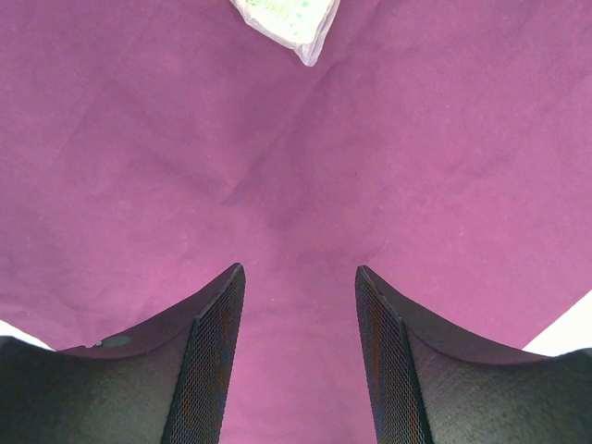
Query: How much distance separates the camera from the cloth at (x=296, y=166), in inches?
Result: roughly 10.7 inches
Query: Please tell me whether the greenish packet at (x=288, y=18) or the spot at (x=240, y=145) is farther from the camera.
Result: the spot at (x=240, y=145)
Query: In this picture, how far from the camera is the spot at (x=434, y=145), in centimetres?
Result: roughly 27.4 centimetres
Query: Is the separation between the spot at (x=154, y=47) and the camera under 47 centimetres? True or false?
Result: true
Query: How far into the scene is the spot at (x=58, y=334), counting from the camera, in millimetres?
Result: roughly 297 millimetres
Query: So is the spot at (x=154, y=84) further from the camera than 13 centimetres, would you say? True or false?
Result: true
